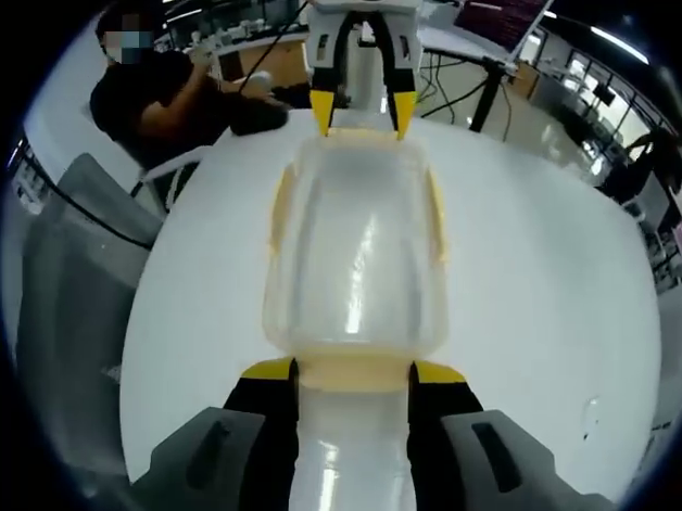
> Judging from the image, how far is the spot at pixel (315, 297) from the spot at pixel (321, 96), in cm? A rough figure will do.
around 17 centimeters
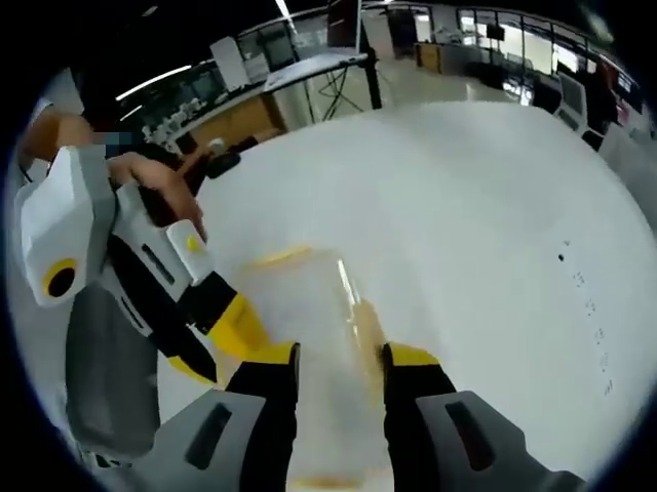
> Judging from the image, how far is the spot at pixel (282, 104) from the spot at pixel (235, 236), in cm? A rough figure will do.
around 208 centimeters
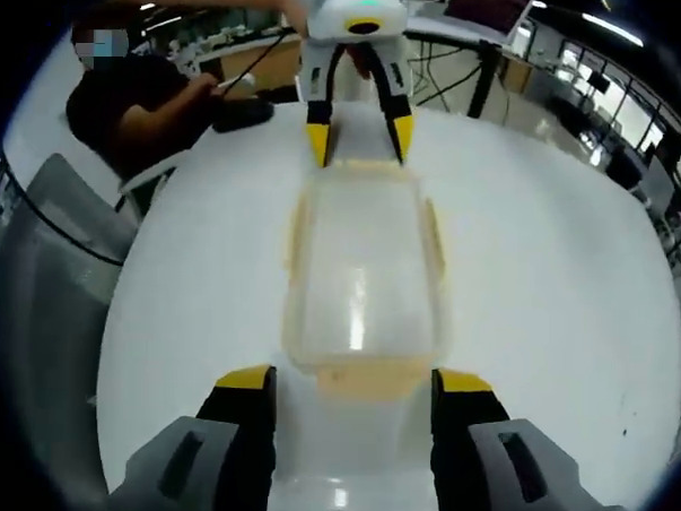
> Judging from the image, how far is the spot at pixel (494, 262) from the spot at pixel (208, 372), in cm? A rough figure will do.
around 24 centimeters
